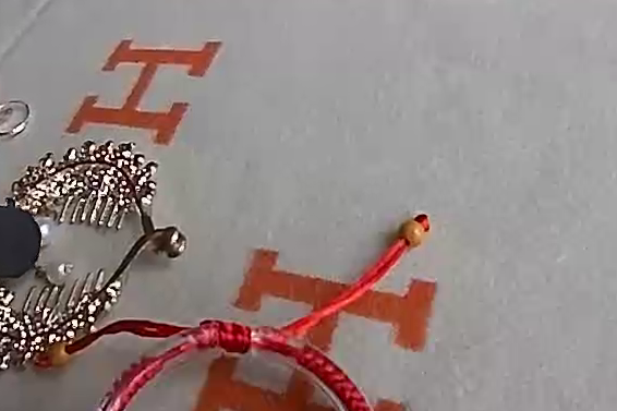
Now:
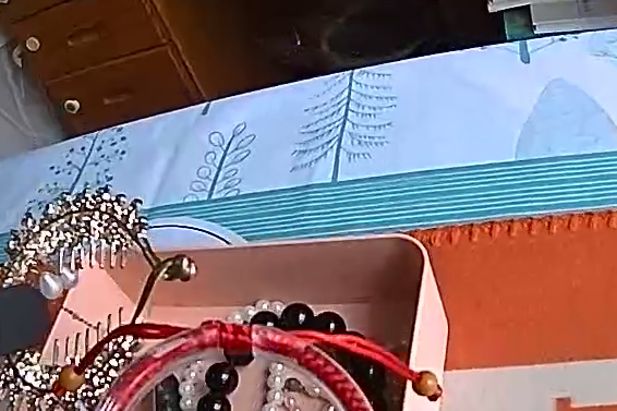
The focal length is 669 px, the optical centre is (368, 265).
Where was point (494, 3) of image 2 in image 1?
out of view
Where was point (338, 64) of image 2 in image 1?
out of view
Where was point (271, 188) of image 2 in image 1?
out of view
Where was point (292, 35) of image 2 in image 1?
out of view
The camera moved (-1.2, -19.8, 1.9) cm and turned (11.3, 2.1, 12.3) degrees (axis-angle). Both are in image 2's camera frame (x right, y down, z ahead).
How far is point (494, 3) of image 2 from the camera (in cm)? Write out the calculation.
Match in image 1: out of view, so can't triangulate
Depth ≈ 74.7 cm
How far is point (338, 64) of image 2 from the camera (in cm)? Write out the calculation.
Match in image 1: out of view, so can't triangulate
Depth ≈ 124.1 cm
